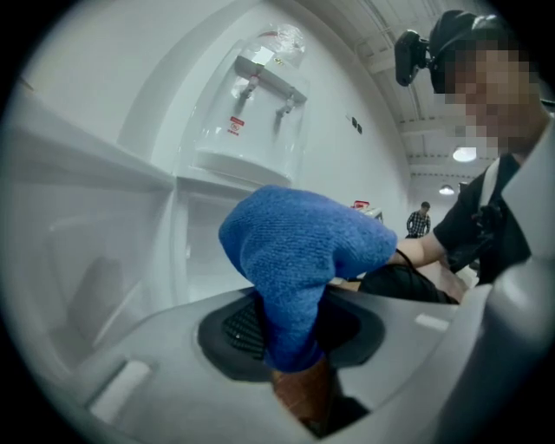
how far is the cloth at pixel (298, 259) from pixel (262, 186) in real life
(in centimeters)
25.0 centimeters
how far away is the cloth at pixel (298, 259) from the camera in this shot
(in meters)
0.069 meters
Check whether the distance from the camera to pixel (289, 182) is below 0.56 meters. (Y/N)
Y
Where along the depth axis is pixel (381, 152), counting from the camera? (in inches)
55.5 inches
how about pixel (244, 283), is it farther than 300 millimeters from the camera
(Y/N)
Y
